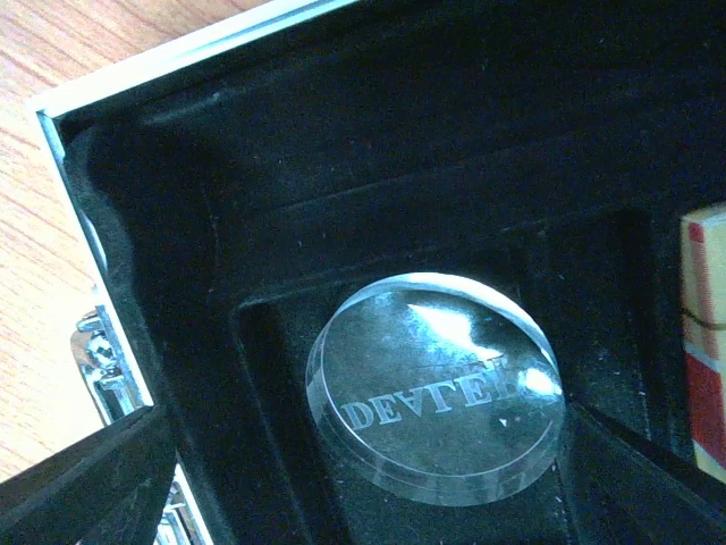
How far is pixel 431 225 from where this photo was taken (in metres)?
0.097

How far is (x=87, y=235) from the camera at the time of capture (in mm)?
92

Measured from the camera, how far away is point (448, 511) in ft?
0.413

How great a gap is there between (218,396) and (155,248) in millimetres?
37

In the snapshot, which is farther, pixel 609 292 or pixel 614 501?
pixel 609 292

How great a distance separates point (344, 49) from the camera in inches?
3.21

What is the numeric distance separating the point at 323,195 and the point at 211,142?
0.027 metres

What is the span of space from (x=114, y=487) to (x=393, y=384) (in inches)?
2.41

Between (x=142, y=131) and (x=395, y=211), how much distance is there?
0.055 metres

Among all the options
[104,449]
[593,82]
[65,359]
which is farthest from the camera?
[65,359]

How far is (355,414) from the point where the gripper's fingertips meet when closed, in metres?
0.020

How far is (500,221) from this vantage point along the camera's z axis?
3.74 inches

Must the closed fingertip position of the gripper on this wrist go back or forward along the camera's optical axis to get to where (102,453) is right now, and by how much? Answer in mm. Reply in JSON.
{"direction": "back", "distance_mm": 26}

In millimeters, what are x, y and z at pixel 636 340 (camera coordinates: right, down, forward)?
(65, 16, 105)

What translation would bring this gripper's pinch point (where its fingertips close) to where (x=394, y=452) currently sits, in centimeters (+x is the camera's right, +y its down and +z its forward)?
(0.7, 1.3, 1.9)

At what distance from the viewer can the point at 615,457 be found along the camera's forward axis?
0.242ft

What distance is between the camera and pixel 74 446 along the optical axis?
71 millimetres

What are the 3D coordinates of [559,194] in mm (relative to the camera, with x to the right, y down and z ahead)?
(41, -16, 91)

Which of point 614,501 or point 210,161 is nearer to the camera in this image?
point 614,501

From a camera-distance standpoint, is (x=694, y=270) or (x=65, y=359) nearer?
(x=694, y=270)

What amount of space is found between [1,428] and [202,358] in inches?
4.27

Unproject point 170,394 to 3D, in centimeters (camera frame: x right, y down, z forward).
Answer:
(-4.1, 2.6, 9.3)

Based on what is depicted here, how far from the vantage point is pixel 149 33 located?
0.369ft

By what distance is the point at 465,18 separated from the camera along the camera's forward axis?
0.264 ft

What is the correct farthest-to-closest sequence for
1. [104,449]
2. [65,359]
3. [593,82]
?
[65,359]
[593,82]
[104,449]

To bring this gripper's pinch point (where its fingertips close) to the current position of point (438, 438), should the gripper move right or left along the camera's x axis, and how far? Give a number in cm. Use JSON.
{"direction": "right", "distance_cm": 1.8}

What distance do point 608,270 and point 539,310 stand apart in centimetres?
2.0
